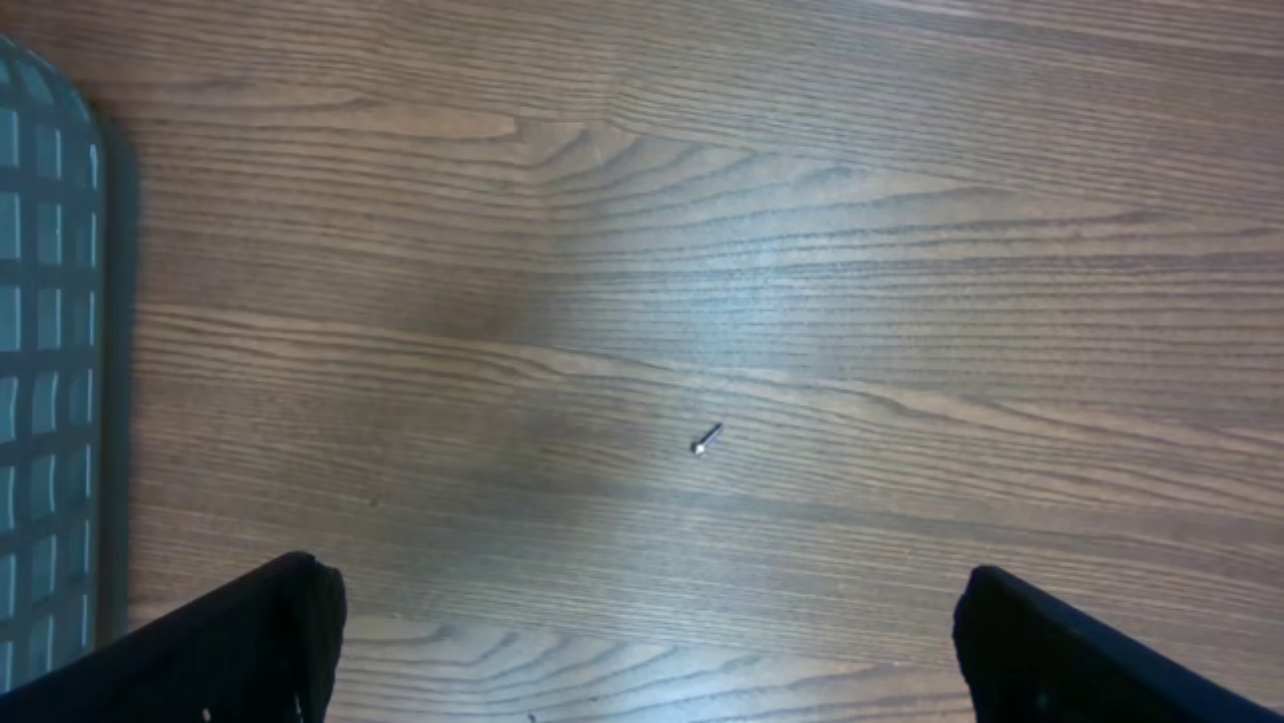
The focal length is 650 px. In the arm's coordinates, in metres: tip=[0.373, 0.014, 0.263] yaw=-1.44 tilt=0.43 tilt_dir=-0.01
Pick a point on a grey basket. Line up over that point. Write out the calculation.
Grey basket: pixel (41, 362)
Spot straight below the gripper: (611, 406)
Gap right in the picture ≈ -0.242 m
Gap up in the picture ≈ 0.024 m
Picture right, in the arm's axes = (cos(yaw), sin(yaw)) = (cos(-1.44), sin(-1.44)) = (0.130, -0.991)
Picture up, in the arm's axes = (-sin(yaw), cos(yaw)) = (0.991, 0.130)
Move = gap right × picture right + gap up × picture up = -0.242 × (0.130, -0.991) + 0.024 × (0.991, 0.130) = (-0.008, 0.243) m
New position = tip + move = (0.373, 0.014) + (-0.008, 0.243) = (0.365, 0.257) m
Distance to move = √((-0.008)² + 0.243²) = 0.243 m
Lined up before moving (within 0.02 m)? 0.243 ≥ 0.02, so no
